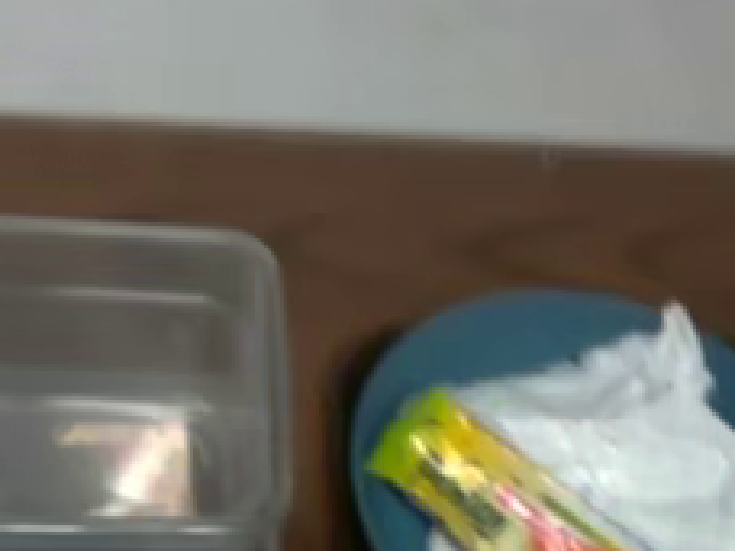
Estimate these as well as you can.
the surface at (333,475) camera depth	45.8 cm.
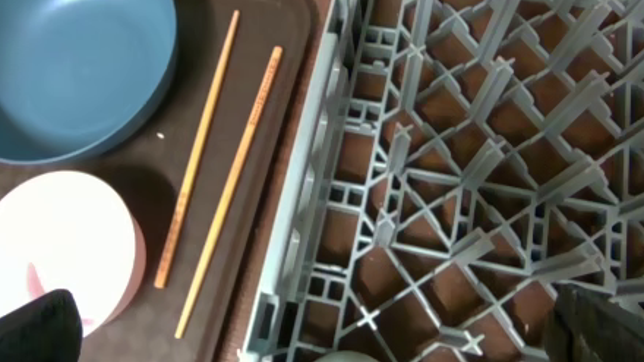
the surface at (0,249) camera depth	33.0 cm.
